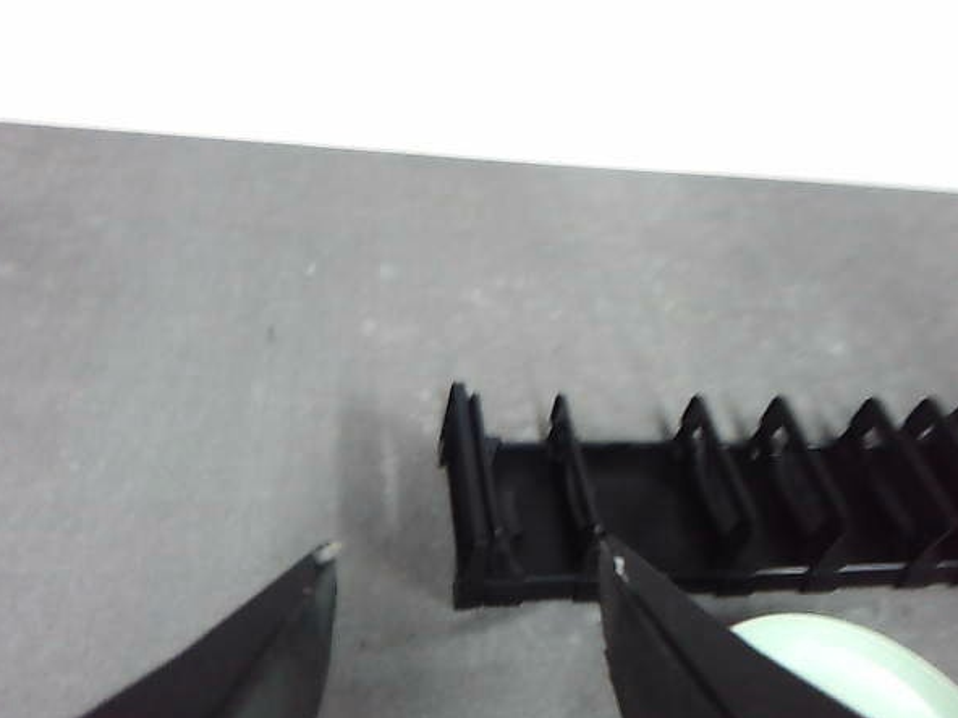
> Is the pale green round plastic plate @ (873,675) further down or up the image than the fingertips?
The pale green round plastic plate @ (873,675) is further down in the image.
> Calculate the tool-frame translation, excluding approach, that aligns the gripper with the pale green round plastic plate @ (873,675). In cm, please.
It's 24.2 centimetres right and 24.8 centimetres down in the gripper's frame.
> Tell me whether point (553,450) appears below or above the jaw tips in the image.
In the image, point (553,450) is above the jaw tips.
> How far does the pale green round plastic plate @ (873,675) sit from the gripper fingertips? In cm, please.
I estimate 42.9 centimetres.
